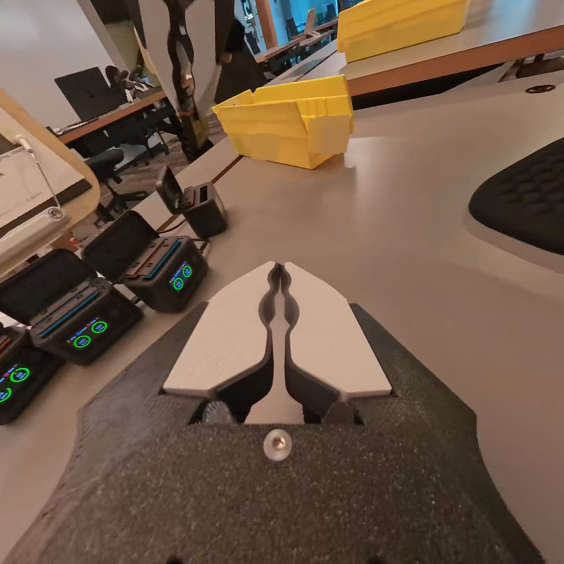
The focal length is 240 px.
Is the camera more than 8000 mm away from the spot at 273,38?
Answer:
No
Is the camera more than 400 mm away from the spot at 11,279?
Answer:
No
Is the camera more than 340 mm away from the spot at 76,286?
Answer:
No
Is the camera more than 300 mm away from the spot at 399,104?
Answer:
Yes
Is the camera more than 180 mm away from the spot at 189,344?
Answer:
No
